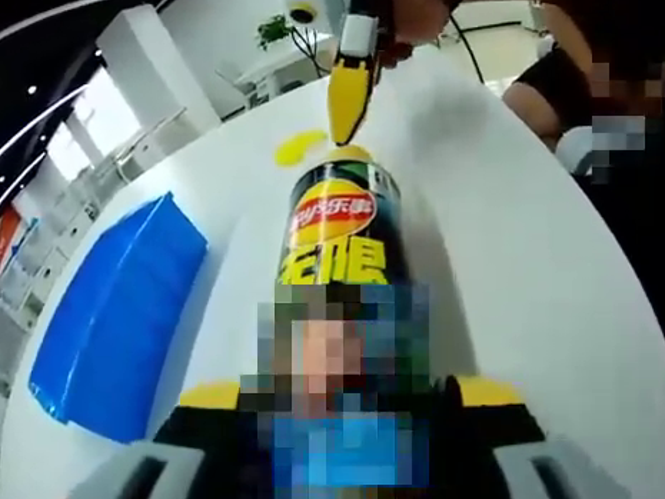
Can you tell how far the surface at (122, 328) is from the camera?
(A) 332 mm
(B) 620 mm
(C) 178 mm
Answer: C
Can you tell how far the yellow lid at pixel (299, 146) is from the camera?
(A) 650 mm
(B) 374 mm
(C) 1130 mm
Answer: B
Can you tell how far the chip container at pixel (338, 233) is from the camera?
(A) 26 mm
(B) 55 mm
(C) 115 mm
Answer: C
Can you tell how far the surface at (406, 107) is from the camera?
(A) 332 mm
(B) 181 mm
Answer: A
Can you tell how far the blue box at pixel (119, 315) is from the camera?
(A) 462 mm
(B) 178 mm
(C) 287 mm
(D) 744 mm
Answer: B
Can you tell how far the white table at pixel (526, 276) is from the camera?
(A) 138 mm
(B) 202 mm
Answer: A
